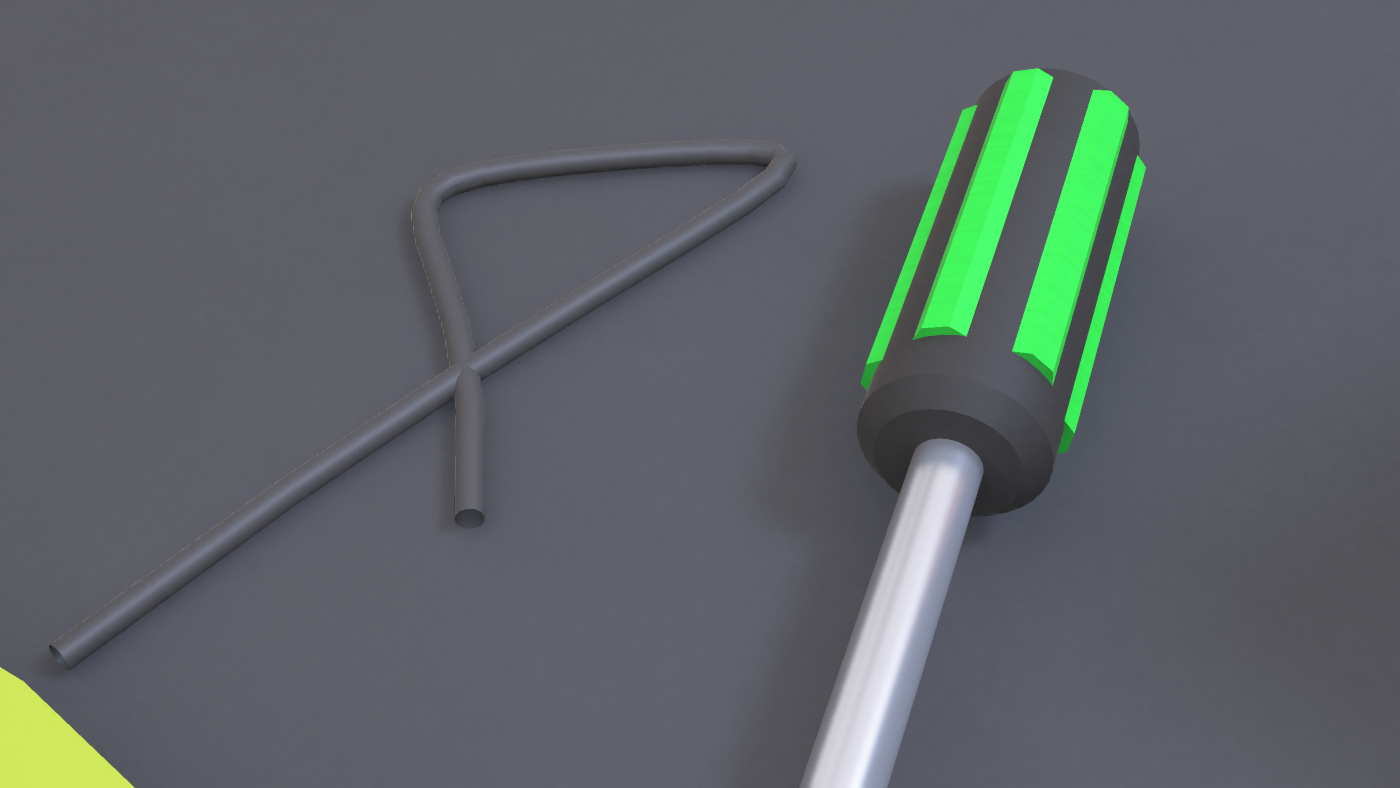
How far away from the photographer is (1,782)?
20.9cm

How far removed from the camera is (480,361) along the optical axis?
26.7 centimetres

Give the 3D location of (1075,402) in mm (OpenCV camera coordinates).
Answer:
(47, 1, 248)

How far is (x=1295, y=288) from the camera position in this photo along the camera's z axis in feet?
0.93

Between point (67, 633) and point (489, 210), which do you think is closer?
point (67, 633)

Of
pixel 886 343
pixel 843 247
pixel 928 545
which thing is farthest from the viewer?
pixel 843 247

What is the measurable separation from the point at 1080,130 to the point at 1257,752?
0.289ft

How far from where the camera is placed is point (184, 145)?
0.999 ft

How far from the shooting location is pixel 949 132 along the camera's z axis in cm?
30.8

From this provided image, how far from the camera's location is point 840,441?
0.862ft

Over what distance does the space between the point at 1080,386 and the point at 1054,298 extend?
0.01 metres

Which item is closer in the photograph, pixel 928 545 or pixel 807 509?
pixel 928 545

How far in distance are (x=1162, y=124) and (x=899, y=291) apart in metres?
0.08

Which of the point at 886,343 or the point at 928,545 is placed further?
the point at 886,343

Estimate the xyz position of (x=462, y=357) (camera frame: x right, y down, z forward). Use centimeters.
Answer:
(-3.2, -0.5, 26.8)

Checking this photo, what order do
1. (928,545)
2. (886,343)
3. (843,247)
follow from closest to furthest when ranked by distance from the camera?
(928,545) < (886,343) < (843,247)

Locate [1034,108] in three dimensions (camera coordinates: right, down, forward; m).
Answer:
(0.046, -0.039, 0.270)

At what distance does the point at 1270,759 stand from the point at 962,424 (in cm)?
5.3

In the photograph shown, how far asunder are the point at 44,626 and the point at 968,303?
0.393ft

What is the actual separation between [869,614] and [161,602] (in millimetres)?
87

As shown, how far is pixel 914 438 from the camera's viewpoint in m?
0.24

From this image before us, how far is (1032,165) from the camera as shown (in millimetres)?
262

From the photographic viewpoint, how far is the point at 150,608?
9.47 inches
